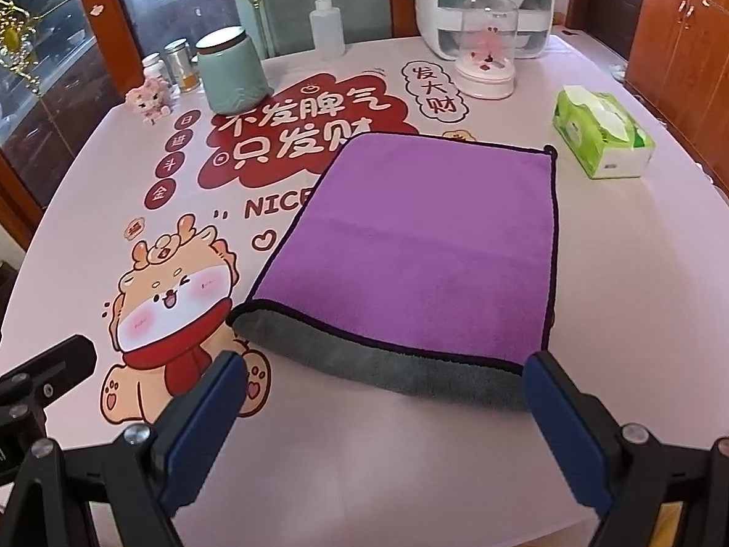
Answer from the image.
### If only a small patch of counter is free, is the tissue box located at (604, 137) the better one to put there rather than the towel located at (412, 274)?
yes

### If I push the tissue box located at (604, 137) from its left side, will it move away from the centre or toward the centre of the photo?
away from the centre

